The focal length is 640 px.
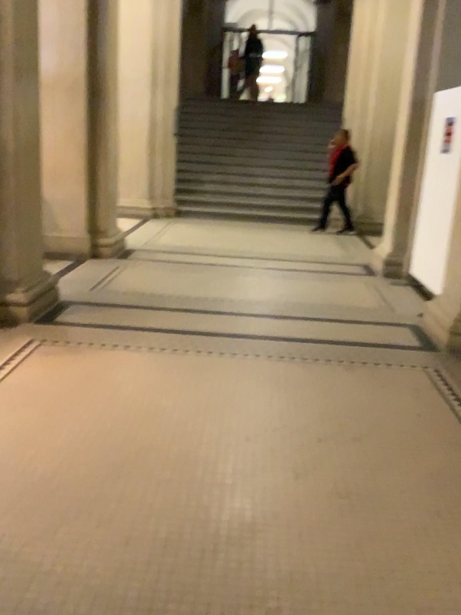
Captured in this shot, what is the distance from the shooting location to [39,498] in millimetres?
2552

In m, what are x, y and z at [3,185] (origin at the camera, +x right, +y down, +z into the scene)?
(-1.58, -0.85, 4.53)

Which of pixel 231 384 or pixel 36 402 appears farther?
pixel 231 384

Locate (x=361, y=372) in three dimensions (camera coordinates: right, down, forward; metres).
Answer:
(0.86, 0.42, 4.22)

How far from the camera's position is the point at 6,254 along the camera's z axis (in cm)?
465

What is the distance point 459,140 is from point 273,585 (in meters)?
3.43

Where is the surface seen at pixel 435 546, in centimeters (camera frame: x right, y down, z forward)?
(76, 88, 238)

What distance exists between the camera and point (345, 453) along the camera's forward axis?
3.06 m

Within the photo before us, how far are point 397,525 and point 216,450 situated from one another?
0.90 m

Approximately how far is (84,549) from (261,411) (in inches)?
56.0

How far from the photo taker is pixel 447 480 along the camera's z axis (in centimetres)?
285

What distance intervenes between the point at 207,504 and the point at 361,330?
2705 mm

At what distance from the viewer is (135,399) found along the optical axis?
3549mm

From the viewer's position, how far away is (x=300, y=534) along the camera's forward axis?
2423mm

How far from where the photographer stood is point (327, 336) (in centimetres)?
482

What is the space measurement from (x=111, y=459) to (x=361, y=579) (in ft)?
3.98

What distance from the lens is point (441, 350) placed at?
470 cm

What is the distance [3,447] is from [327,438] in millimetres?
1524

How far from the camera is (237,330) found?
15.6 ft
